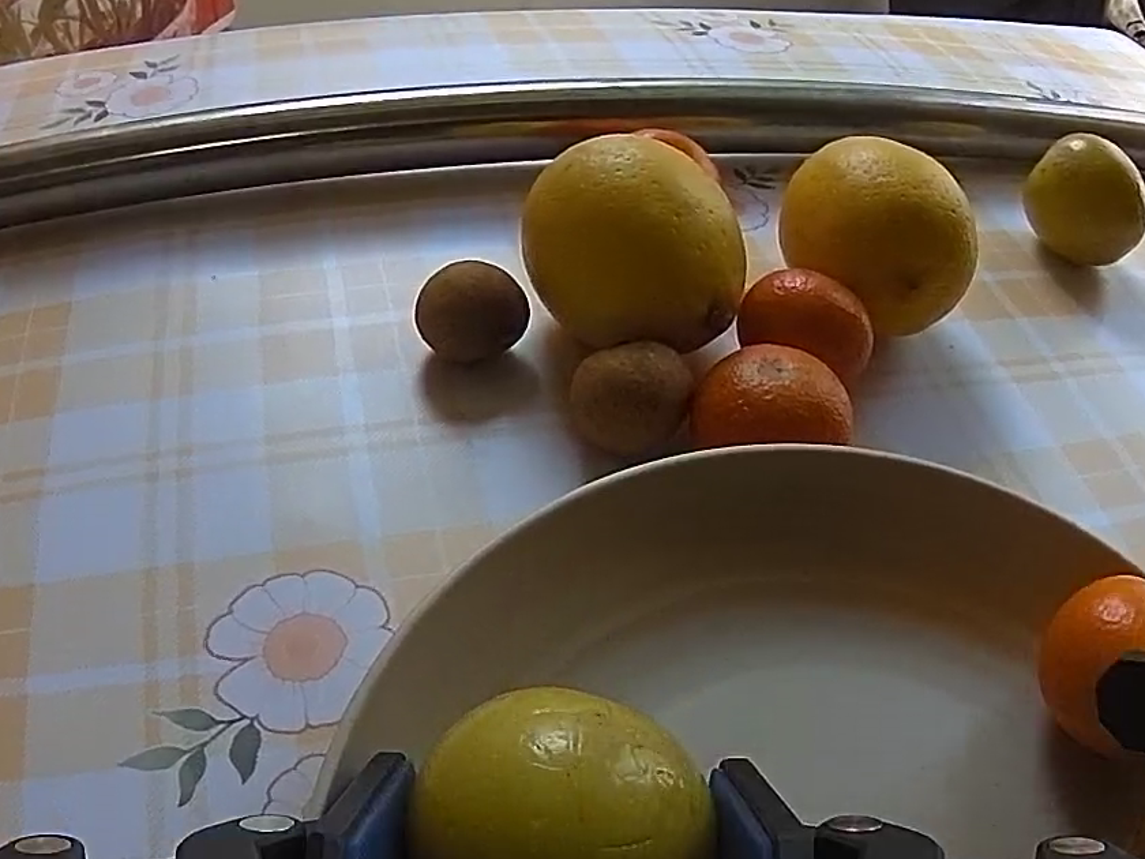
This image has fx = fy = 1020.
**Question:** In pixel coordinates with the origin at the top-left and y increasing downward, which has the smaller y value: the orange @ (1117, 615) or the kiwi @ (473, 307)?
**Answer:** the kiwi

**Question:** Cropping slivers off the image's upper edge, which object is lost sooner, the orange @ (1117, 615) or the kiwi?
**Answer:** the kiwi

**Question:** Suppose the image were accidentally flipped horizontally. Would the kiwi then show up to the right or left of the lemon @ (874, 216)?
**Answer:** right

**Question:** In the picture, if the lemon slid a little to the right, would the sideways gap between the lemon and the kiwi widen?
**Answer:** yes

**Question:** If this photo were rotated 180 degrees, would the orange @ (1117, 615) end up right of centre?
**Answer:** no

